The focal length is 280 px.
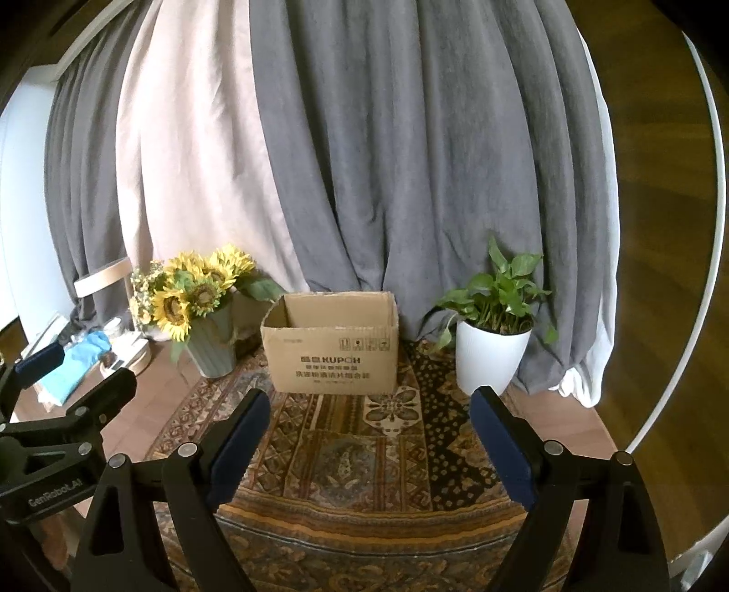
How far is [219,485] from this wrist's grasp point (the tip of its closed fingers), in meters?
0.083

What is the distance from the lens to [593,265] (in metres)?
0.356

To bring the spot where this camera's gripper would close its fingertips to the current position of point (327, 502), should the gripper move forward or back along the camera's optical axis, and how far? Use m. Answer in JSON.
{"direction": "forward", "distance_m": 0.178}

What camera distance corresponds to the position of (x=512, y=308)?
1.269 feet

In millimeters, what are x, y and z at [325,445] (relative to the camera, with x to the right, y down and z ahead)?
(-69, 209, 400)

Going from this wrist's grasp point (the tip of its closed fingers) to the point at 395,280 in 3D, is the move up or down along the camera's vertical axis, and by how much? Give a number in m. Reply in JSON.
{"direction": "up", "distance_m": 0.098}

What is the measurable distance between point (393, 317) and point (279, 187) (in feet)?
1.261

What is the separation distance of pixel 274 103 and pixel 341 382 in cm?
56.0

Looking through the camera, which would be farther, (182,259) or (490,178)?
(182,259)

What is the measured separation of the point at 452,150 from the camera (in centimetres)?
47.5

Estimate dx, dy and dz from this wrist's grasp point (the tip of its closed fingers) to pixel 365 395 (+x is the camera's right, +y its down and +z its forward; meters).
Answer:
(-0.007, 0.121, 0.380)

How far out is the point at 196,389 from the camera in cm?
50.0

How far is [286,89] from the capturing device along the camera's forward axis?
37.2 cm

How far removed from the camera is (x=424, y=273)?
0.531 metres

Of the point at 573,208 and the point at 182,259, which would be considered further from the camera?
the point at 182,259

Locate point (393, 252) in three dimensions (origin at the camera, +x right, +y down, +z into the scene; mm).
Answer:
(45, -109, 510)

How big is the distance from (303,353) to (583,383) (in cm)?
56.1

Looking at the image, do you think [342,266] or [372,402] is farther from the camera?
[342,266]

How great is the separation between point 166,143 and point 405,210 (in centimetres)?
57.2

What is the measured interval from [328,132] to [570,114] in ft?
1.445

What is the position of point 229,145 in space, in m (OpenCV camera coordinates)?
(-0.286, -0.342, 0.451)

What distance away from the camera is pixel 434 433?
0.418 m

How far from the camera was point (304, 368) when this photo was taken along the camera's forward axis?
0.478m

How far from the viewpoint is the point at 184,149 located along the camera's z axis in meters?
0.452

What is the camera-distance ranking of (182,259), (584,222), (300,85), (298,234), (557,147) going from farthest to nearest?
(298,234)
(182,259)
(300,85)
(584,222)
(557,147)

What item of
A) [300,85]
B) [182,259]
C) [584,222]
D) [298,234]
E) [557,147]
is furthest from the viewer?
[298,234]

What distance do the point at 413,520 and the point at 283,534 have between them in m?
0.167
